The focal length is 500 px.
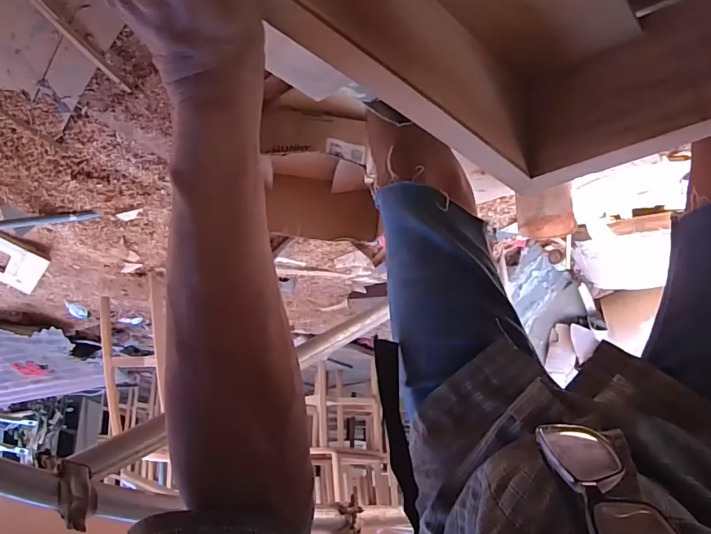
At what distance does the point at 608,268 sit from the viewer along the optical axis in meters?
2.062

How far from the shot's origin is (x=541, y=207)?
115.0 centimetres

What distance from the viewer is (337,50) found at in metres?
0.211

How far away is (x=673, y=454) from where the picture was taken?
0.289 meters

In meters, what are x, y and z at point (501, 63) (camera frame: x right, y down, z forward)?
(0.095, -0.137, 0.308)

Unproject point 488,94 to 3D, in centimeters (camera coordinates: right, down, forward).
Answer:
(8.1, -10.7, 29.2)

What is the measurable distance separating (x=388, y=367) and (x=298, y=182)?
32.75 inches

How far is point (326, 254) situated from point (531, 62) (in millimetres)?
1611

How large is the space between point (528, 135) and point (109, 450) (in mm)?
635

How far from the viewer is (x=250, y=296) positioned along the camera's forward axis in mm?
210

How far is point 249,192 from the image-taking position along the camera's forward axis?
0.201m

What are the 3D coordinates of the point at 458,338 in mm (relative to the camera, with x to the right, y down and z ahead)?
(84, 60, 411)

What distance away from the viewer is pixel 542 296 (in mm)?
2354

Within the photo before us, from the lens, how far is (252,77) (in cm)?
18.1

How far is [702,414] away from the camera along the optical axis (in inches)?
12.03
